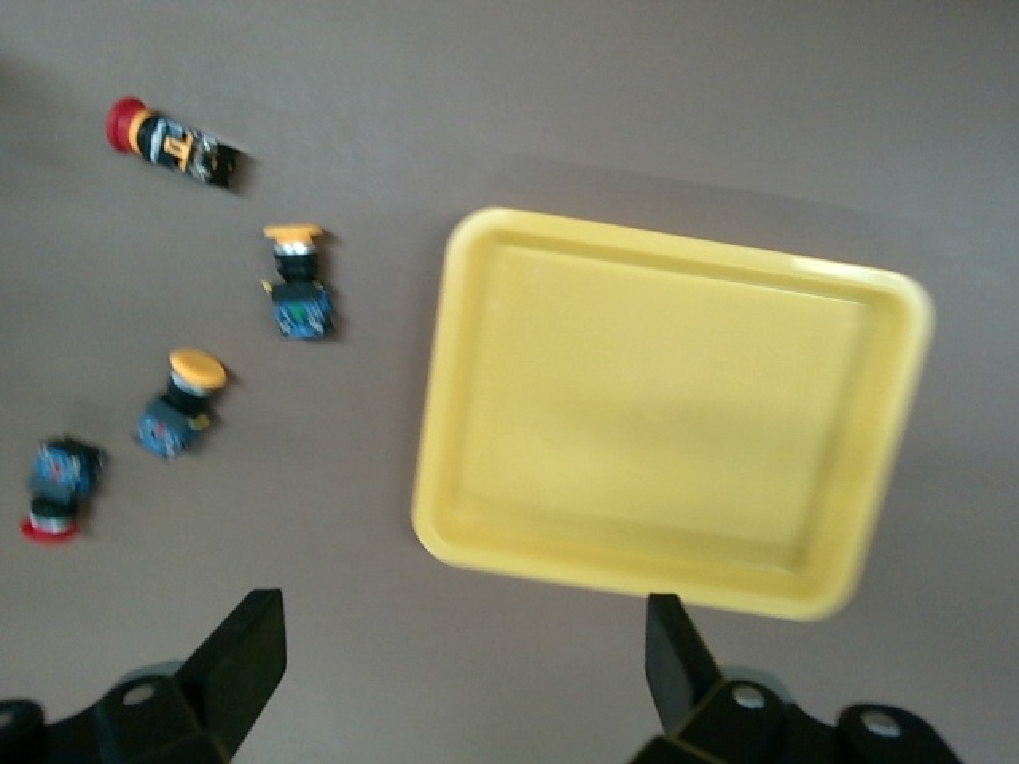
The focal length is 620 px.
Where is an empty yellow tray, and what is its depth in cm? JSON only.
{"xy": [675, 253], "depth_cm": 42.6}
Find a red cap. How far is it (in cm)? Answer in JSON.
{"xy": [172, 142], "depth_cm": 40.6}
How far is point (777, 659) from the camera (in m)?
0.506
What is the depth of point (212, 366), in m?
0.461
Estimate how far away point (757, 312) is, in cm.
44.9
